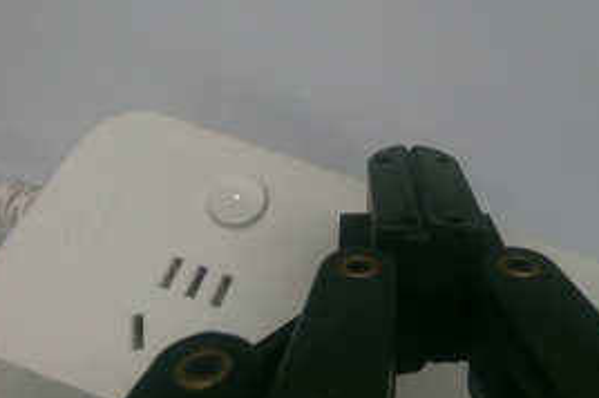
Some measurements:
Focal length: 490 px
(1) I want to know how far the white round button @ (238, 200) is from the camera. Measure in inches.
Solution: 4.8 in
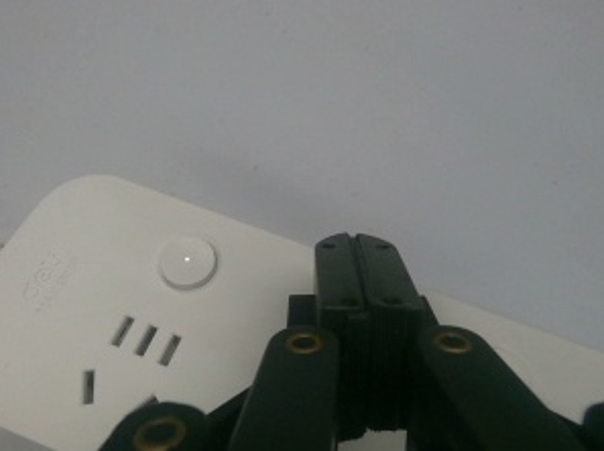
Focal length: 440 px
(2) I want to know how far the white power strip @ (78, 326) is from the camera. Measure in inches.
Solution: 4.2 in
